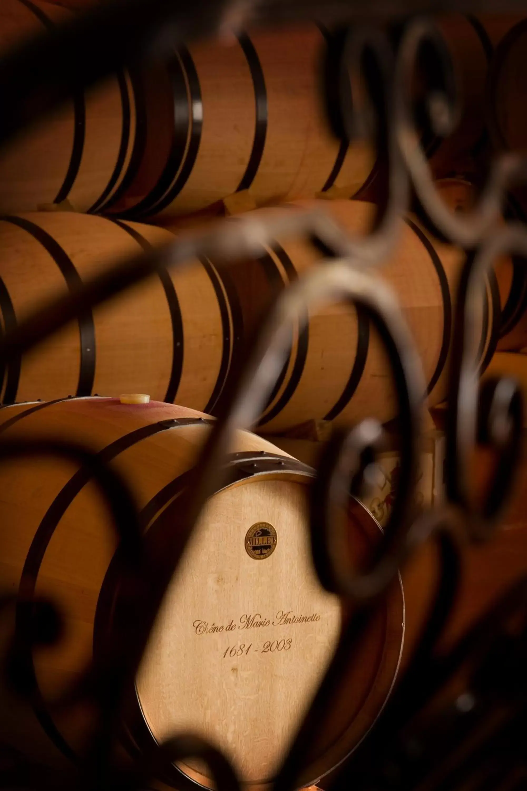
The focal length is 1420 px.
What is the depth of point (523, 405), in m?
1.616
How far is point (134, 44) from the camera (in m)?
1.276
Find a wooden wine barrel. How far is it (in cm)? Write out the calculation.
Pixel: (347, 335)
Opposite edges: (247, 333), (506, 283)
Size in the image = √((506 - 247)² + (333 - 283)²) = 264 px
Actual size ≈ 82.0 cm
Depth = focal length · actual size / size in the image = 1420 · 82.0 / 264 = 441.1 cm
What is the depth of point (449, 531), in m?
1.573
